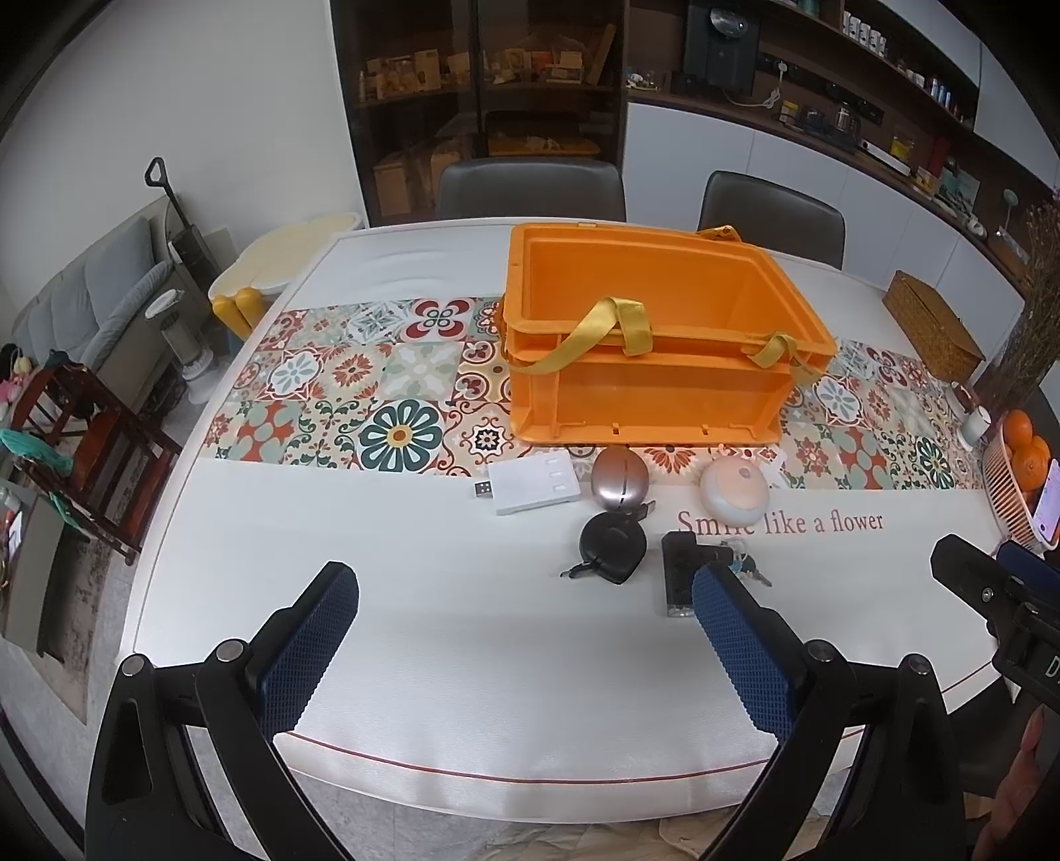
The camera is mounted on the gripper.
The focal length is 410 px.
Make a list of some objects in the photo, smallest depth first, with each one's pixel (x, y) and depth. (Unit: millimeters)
- black car key: [683, 556]; 309 mm
- black car key: [612, 545]; 316 mm
- pink round device: [734, 491]; 329 mm
- rose gold computer mouse: [619, 479]; 343 mm
- white USB device: [548, 478]; 361 mm
- orange plastic crate: [710, 305]; 444 mm
- black leather chair: [767, 214]; 660 mm
- black leather chair: [540, 186]; 688 mm

